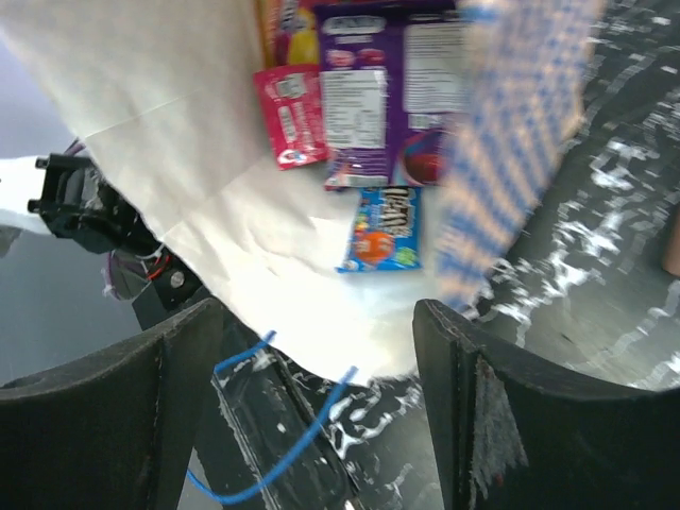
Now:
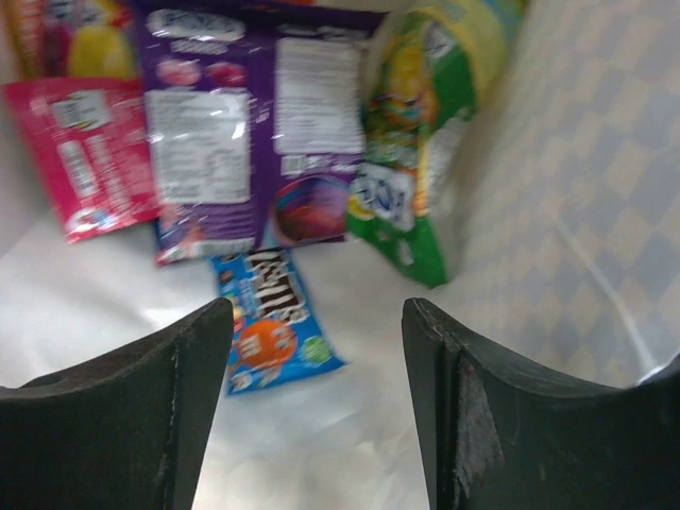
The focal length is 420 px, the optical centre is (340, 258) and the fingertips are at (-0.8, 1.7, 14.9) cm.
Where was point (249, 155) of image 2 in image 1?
[384, 114]
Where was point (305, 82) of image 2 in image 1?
[427, 57]
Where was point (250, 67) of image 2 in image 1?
[386, 50]
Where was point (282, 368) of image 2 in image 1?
[378, 263]
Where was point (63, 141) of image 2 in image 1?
[280, 106]
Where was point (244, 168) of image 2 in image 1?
[380, 123]
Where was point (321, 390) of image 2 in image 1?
[399, 281]
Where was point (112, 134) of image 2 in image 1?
[306, 101]
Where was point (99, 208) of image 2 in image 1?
[296, 149]
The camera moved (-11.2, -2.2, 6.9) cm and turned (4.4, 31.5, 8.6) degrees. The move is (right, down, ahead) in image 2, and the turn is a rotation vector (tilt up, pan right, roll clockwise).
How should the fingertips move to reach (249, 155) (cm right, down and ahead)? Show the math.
In image 1: (384, 114)
Lens distortion: small
With the camera's turn undone = (384, 114) rotated by (-4.4, -31.5, -8.6) degrees = (119, 149)
Parallax in x = 119 - 249 = -130 px
Pixels from centre = 119 - 340 = -221 px
Depth = (focal length * move right - pixels from centre * move ahead) / parallax = (420 * (-11.2) - (-221) * 6.9) / (-130) = (-4704 - (-1524.9)) / (-130) = -3179.1 / (-130) = 24.5 cm
Right of the camera = (x - centre x) * depth / focal length = (249 - 340) * 24.5 / 420 = -5.3 cm
Down from the camera = (y - centre y) * depth / focal length = (155 - 258) * 24.5 / 420 = -6.0 cm
Offset = (right, down, depth) - fingertips = (-5.3, -6.0, 24.5) - (-0.8, 1.7, 14.9) = (-4.5, -7.7, 9.6) cm
Would the fingertips close on that exact spot? no
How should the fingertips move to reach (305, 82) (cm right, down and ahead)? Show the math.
In image 1: (427, 57)
Lens distortion: small
With the camera's turn undone = (427, 57) rotated by (-4.4, -31.5, -8.6) degrees = (160, 92)
Parallax in x = 160 - 305 = -145 px
Pixels from centre = 160 - 340 = -180 px
Depth = (focal length * move right - pixels from centre * move ahead) / parallax = (420 * (-11.2) - (-180) * 6.9) / (-145) = (-4704 - (-1242)) / (-145) = -3462 / (-145) = 23.9 cm
Right of the camera = (x - centre x) * depth / focal length = (305 - 340) * 23.9 / 420 = -2.0 cm
Down from the camera = (y - centre y) * depth / focal length = (82 - 258) * 23.9 / 420 = -10.0 cm
Offset = (right, down, depth) - fingertips = (-2.0, -10.0, 23.9) - (-0.8, 1.7, 14.9) = (-1.2, -11.7, 9.0) cm
Would the fingertips close on that exact spot? no
